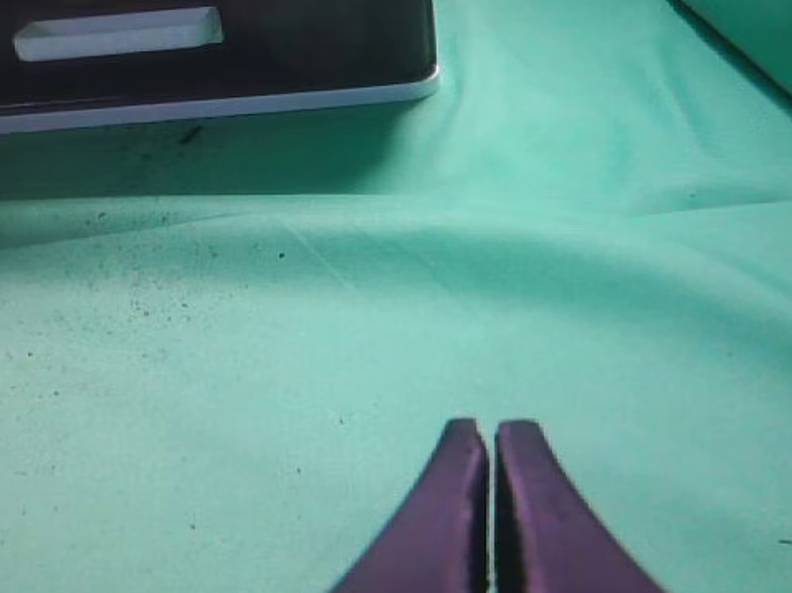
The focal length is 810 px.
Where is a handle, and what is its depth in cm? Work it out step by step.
Location: (182, 28)
Endpoints: (14, 44), (219, 25)
Size in pixels = sqrt((219 - 14)^2 + (44 - 25)^2) = 206 px
Real size ≈ 10.4 cm
Distance = focal length * real size / size in pixels = 810 * 10.4 / 206 = 40.9 cm
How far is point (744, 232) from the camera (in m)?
0.351
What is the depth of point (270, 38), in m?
0.449
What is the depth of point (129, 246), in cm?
35.9
